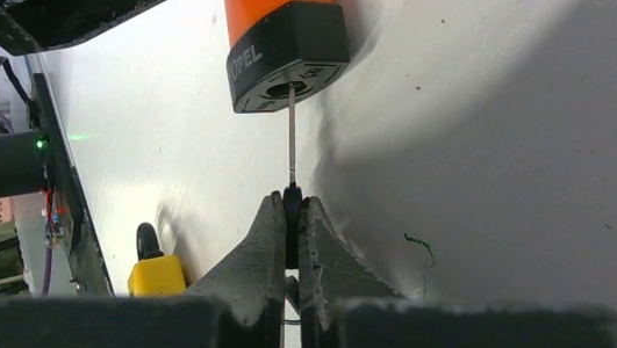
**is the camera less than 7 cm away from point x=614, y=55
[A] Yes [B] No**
[B]

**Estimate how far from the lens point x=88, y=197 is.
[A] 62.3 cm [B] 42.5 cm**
[B]

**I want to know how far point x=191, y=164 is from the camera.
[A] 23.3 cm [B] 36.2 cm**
[A]

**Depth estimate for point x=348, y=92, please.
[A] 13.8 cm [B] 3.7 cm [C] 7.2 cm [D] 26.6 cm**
[A]

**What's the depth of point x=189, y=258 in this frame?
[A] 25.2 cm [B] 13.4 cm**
[A]

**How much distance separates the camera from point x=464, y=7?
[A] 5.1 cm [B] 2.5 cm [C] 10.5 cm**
[C]

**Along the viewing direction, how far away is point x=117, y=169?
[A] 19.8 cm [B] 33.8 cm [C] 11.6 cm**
[B]

